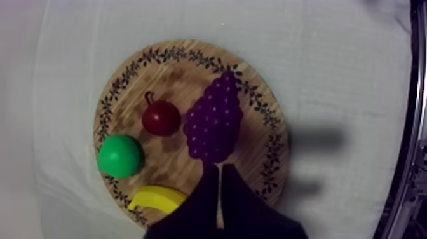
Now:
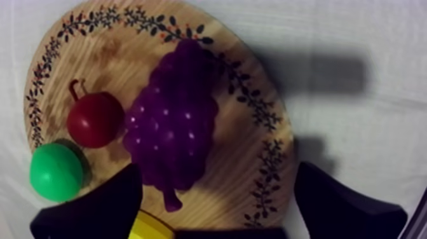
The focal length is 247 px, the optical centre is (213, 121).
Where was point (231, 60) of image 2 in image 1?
[252, 85]
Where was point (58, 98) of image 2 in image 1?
[129, 104]
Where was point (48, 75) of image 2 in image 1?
[125, 87]
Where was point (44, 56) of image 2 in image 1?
[123, 73]
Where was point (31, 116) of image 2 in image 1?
[102, 116]
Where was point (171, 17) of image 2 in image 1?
[219, 58]
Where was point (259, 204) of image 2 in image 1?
[265, 181]
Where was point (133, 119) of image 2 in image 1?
[192, 114]
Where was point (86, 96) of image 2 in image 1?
[158, 102]
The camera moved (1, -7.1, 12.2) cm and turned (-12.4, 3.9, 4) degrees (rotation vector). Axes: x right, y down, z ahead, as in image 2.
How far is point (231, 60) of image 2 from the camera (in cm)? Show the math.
Same point in image 1: (252, 85)
Lens distortion: small
With the camera's turn undone = (252, 85) rotated by (12.4, -3.9, -4) degrees = (232, 26)
Shift in y = 26 − 60 = -34 px
Pixels from centre = 26 − 121 = -95 px
Depth = (focal length × move down − pixels from centre × move ahead) / shift = (247 × (-7.1) − (-95) × 12.2) / (-34) = (-1753.7 − (-1159)) / (-34) = -594.7 / (-34) = 17.5 cm
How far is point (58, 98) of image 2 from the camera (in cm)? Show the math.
Same point in image 1: (129, 104)
Lens distortion: too large to triangulate
Estimated depth ≈ 23.7 cm
